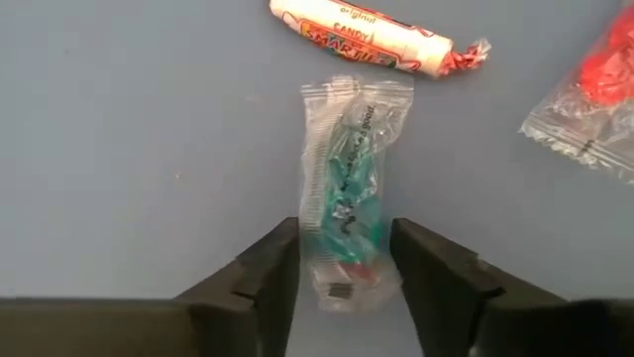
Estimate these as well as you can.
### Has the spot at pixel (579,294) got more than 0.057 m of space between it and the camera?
Yes.

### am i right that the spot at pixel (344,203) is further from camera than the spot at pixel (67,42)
No.

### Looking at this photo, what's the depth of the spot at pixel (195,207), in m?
0.115 m.

